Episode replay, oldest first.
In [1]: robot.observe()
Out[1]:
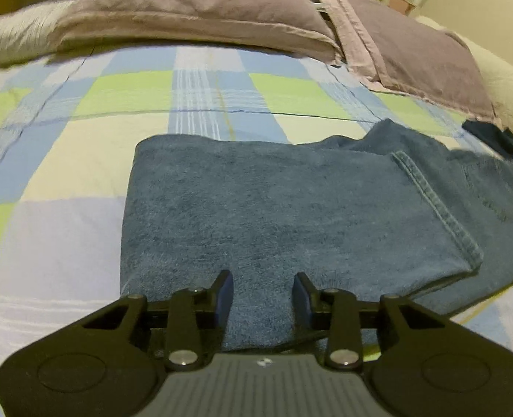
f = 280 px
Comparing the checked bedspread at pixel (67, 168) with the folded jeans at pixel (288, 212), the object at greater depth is the checked bedspread.
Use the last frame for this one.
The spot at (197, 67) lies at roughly 46.9 centimeters from the camera.
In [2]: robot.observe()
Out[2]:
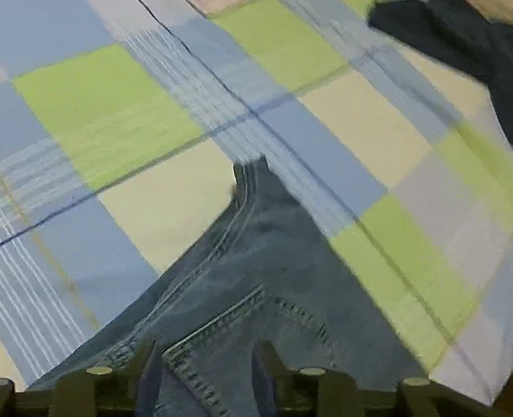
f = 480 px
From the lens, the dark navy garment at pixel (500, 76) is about 75.8 centimeters away.
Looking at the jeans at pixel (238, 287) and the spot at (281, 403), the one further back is the jeans at pixel (238, 287).
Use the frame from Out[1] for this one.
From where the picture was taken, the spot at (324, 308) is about 9.6 centimeters away.
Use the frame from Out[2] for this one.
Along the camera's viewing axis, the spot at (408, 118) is 64.9 centimeters out.
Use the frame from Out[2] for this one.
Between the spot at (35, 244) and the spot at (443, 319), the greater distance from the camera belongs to the spot at (443, 319).
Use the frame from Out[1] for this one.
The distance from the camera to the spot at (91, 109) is 33.8 centimeters.
